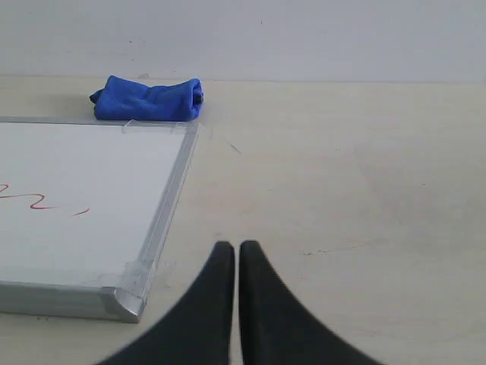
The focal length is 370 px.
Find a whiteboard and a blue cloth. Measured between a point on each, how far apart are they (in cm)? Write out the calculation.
Whiteboard: pixel (84, 206), depth ≈ 39.8 cm
Blue cloth: pixel (149, 99), depth ≈ 54.5 cm
Difference across the image ≈ 14.4 cm
Depth difference = 54.5 - 39.8 = 14.7 cm
Total distance = √(difference across the image² + depth difference²) = √(14.4² + 14.7²) = 20.6 cm
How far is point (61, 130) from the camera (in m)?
0.527
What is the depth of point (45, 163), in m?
0.461
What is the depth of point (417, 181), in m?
0.429
